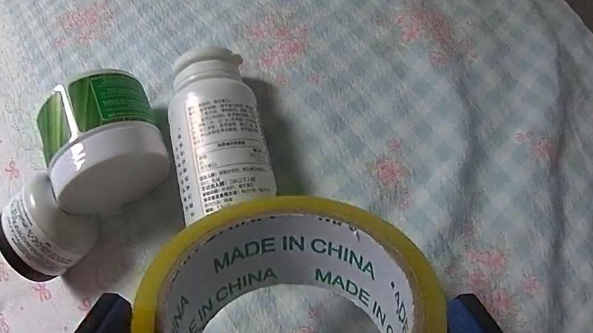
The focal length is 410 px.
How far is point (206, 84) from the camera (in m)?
0.207
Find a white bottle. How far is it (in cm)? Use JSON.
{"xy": [216, 132], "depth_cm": 19.9}
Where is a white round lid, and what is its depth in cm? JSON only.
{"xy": [111, 165], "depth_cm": 19.4}
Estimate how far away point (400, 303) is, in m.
0.117
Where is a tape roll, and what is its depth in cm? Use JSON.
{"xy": [246, 247], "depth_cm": 13.4}
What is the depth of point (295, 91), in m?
0.243
